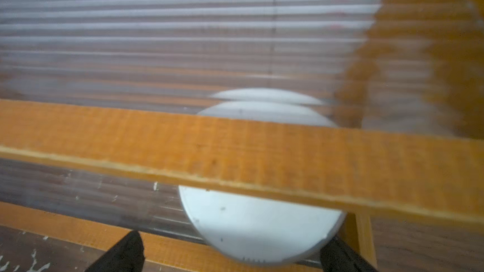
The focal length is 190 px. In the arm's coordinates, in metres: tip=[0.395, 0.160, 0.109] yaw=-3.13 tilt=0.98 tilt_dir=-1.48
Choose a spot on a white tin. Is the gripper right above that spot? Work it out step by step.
White tin: at (258, 225)
Going straight down, the gripper lands at: (230, 243)
Offset right in the image ≈ 0.014 m
Offset up in the image ≈ 0.006 m
Image right, in the arm's axes = (cos(yaw), sin(yaw)) = (cos(-3.13), sin(-3.13)) = (-1.000, -0.012)
Image up, in the arm's axes = (-sin(yaw), cos(yaw)) = (0.012, -1.000)
Move = offset right × image right + offset up × image up = 0.014 × (-1.000, -0.012) + 0.006 × (0.012, -1.000) = (-0.014, -0.006) m
Target = tip + move = (0.395, 0.160) + (-0.014, -0.006) = (0.381, 0.154) m
Distance to move = √((-0.014)² + (-0.006)²) = 0.015 m
Lined up (within 0.02 m)? 0.015 < 0.02, so yes
